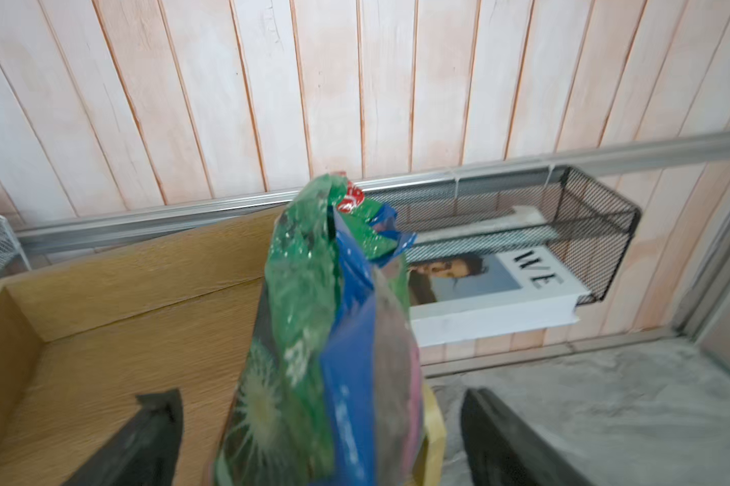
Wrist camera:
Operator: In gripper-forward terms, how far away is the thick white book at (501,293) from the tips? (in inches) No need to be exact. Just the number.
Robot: 10
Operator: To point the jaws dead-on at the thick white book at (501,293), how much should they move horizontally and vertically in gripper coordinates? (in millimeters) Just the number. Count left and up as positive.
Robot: -203, -167
